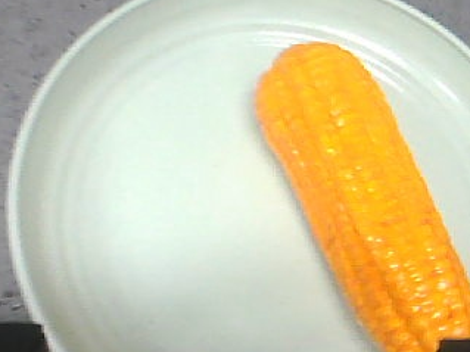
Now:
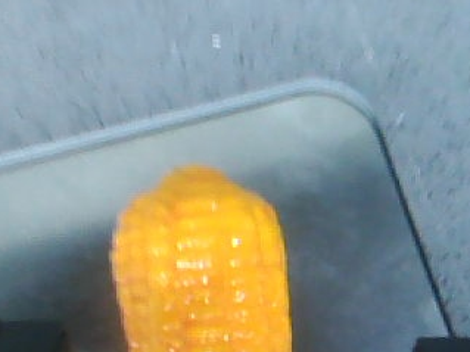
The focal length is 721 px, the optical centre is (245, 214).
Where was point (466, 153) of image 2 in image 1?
out of view
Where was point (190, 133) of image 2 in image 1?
out of view
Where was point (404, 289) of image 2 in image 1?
out of view
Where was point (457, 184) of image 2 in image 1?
out of view
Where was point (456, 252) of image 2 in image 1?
out of view
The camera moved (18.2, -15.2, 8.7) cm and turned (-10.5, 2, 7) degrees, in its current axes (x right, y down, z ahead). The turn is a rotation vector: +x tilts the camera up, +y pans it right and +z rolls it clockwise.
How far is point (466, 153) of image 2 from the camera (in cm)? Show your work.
In image 1: out of view, so can't triangulate
Estimated depth ≈ 26.0 cm
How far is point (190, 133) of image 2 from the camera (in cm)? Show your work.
In image 1: out of view, so can't triangulate
Estimated depth ≈ 21.6 cm
